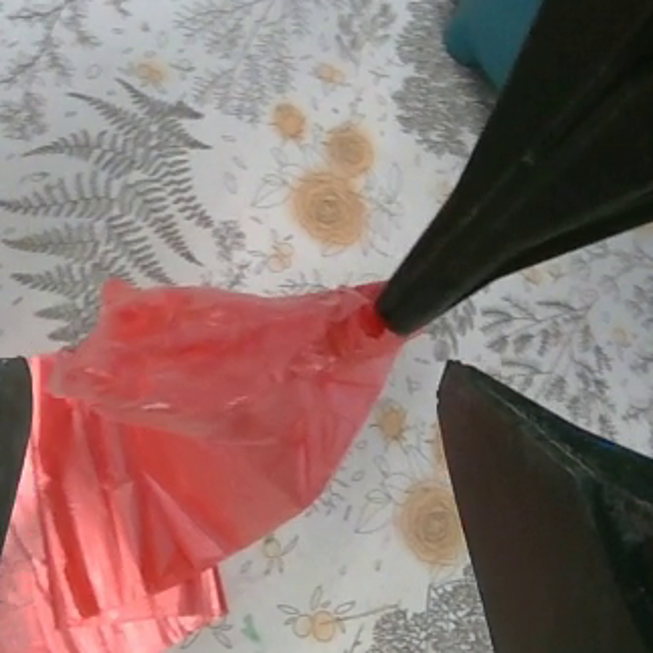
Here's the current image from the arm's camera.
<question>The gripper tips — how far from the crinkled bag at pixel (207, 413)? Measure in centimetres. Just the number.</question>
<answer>3</answer>
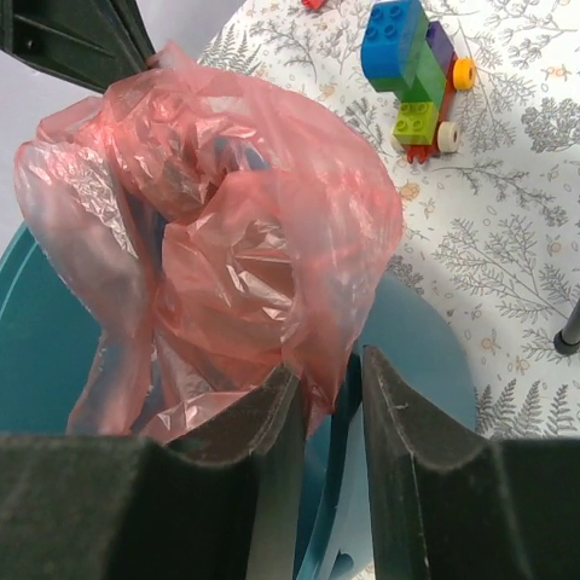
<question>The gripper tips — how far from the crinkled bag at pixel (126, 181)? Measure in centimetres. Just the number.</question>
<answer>10</answer>
